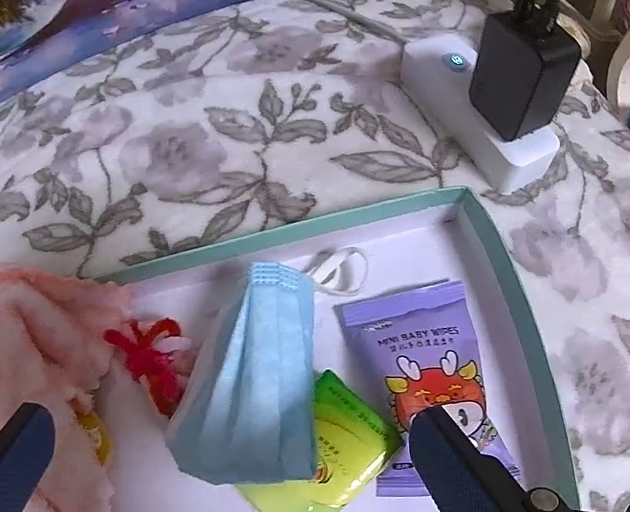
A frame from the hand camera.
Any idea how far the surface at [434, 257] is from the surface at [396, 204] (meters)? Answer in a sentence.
The 3D distance between the surface at [434, 257] and the surface at [396, 204] comes to 0.037m.
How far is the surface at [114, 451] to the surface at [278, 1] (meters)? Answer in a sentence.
The surface at [114, 451] and the surface at [278, 1] sit about 0.378m from each other.
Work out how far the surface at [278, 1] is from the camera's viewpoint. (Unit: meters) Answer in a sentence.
The estimated depth of the surface at [278, 1] from the camera is 0.343m.
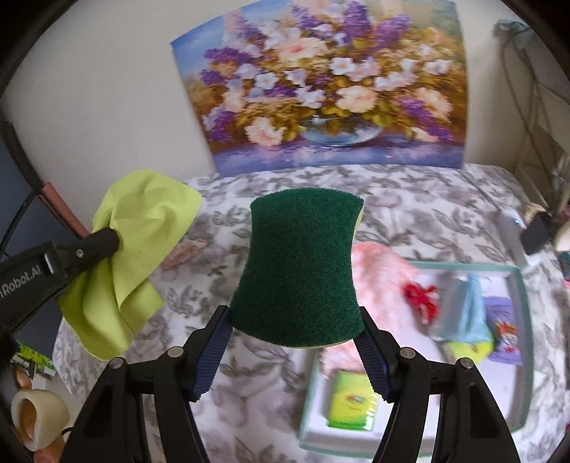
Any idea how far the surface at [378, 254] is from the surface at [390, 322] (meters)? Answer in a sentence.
The 3D distance between the surface at [378, 254] and the surface at [390, 322] comes to 0.075m.
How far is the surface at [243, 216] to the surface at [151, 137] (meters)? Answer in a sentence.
The surface at [243, 216] and the surface at [151, 137] sit about 0.433m from each other.
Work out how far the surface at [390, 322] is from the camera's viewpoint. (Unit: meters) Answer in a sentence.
The estimated depth of the surface at [390, 322] from the camera is 0.203m.
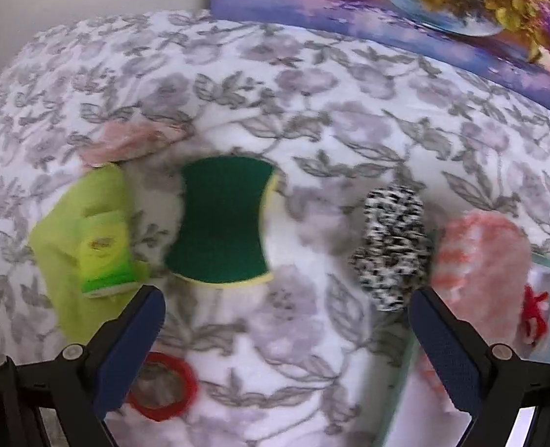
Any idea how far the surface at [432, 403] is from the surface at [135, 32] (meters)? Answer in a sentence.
The 3D distance between the surface at [432, 403] and the surface at [135, 32] comes to 0.579m.
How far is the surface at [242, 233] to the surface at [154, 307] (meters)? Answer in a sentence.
The surface at [242, 233] and the surface at [154, 307] sit about 0.109m from each other.
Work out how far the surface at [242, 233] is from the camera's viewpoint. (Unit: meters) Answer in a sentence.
The estimated depth of the surface at [242, 233] from the camera is 0.205m.
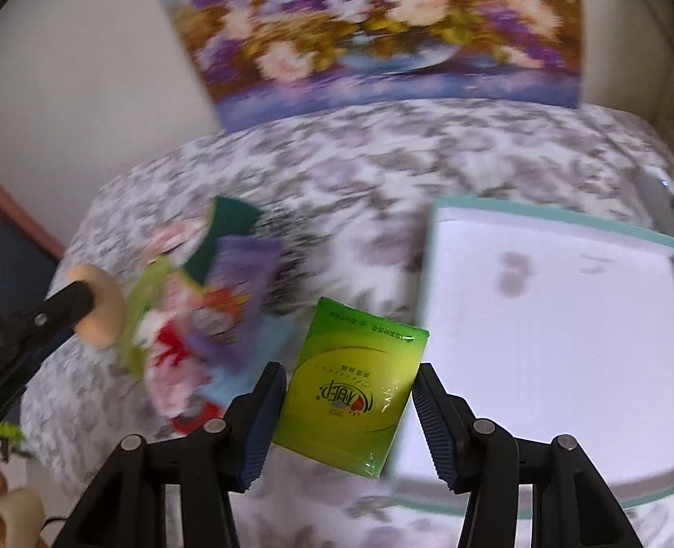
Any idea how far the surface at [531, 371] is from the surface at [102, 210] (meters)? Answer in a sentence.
The 3D distance between the surface at [531, 371] and the surface at [102, 210] comes to 0.808m.
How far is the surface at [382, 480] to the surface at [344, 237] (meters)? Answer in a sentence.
The surface at [382, 480] and the surface at [344, 237] sit about 0.208m from each other.
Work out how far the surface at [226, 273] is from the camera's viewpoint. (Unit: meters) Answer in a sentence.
The estimated depth of the surface at [226, 273] from the camera is 0.212m.
